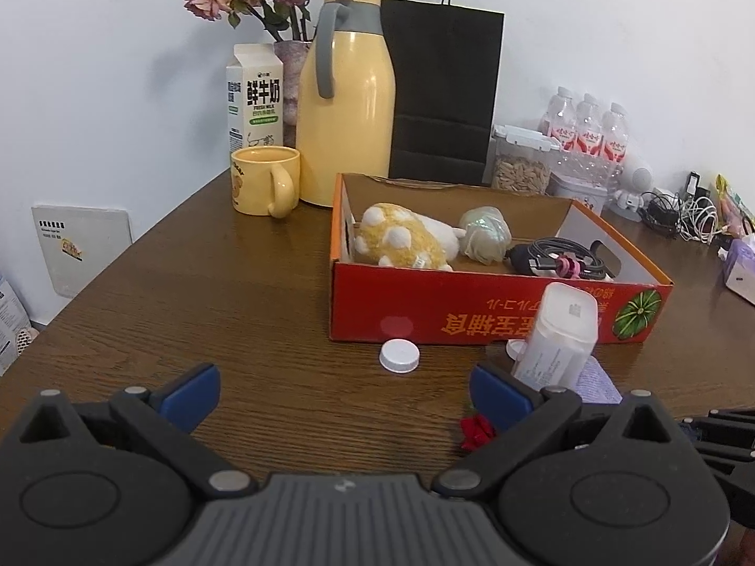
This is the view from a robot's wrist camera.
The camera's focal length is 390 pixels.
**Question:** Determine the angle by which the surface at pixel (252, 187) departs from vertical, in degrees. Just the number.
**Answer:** 2

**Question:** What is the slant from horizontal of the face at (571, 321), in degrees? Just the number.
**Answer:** 6

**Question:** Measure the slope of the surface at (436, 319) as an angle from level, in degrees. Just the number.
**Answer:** 86

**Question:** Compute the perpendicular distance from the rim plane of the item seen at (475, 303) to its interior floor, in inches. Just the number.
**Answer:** 2.8

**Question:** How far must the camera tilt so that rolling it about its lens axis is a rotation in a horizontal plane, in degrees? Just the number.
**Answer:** 58

